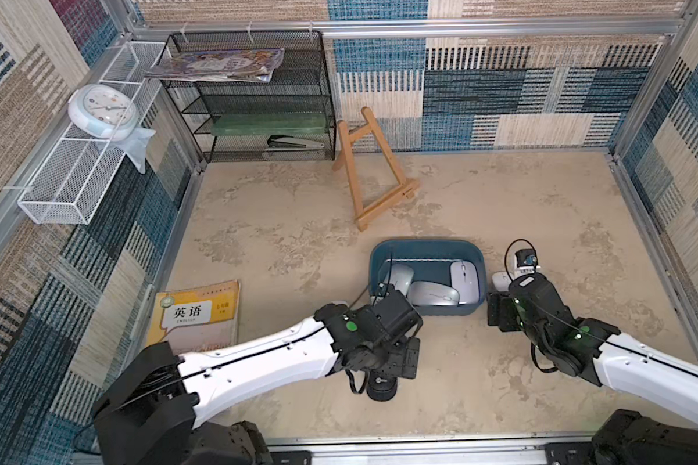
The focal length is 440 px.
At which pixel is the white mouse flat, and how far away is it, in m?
(464, 273), 0.961 m
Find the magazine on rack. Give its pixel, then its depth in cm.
(250, 65), 88.8 cm
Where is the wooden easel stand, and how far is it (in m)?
(407, 188), 1.088 m
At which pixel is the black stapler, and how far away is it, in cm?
(275, 141), 110.7 cm
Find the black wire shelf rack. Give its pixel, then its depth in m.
(282, 115), 1.121 m
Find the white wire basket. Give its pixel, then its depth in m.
(68, 188), 0.711 m
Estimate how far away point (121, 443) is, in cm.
42.6
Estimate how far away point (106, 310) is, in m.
0.842
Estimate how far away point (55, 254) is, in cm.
74.2
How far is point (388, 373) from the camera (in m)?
0.720
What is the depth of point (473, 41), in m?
1.011
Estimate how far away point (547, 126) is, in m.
1.211
